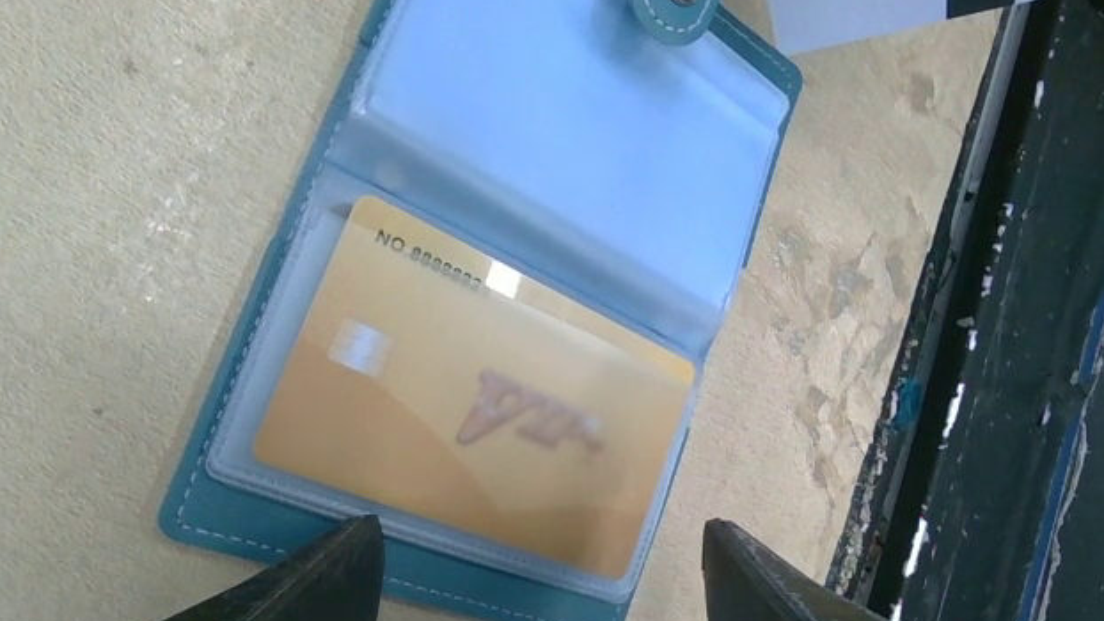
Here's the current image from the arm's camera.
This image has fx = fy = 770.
Set the gripper width for the orange-gold card seen at (476, 405): how wide is it, in centimetres?
~5.3 cm

What is the depth value of the teal card holder seen at (570, 137), in centimetres?
~16.4 cm

How long is the orange-gold card seen at (476, 405), in centimetres?
~8.5 cm

depth of the white credit card seen at (831, 15)
[centimetres]
~16.1 cm

